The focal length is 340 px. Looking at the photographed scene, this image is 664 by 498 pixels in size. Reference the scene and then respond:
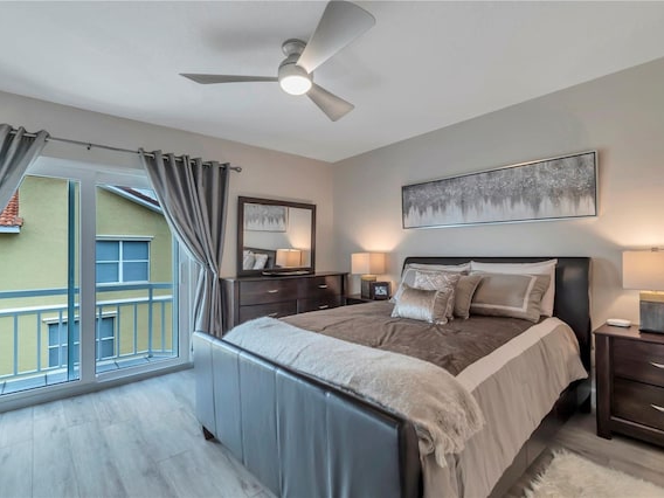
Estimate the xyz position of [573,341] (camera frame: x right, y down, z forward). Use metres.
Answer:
(1.76, 0.68, 2.46)

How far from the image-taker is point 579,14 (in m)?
1.88

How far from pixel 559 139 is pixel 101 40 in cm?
337

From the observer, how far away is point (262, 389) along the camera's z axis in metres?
1.67

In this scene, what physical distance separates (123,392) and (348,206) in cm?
324

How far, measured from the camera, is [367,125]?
3.50 m

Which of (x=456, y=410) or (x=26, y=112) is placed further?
(x=26, y=112)

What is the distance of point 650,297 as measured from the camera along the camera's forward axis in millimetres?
2208

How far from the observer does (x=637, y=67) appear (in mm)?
2408

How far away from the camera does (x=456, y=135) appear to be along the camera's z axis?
3457mm

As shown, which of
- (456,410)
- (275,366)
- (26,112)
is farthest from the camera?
(26,112)

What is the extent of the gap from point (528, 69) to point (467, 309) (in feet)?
5.90

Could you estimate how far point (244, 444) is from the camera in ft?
5.99

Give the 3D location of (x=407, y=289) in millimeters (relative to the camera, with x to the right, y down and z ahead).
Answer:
(588, 313, 2631)

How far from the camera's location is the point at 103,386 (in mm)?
3143

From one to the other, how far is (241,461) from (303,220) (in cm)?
304

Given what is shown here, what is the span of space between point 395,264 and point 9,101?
3824mm

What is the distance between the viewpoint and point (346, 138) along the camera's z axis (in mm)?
3885

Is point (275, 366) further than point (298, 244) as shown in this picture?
No

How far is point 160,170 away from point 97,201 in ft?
2.10

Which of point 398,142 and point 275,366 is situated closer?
point 275,366

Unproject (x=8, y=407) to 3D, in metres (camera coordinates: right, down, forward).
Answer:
(-2.59, 1.27, 2.73)

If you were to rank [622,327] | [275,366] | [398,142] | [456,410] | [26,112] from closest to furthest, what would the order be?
[456,410]
[275,366]
[622,327]
[26,112]
[398,142]
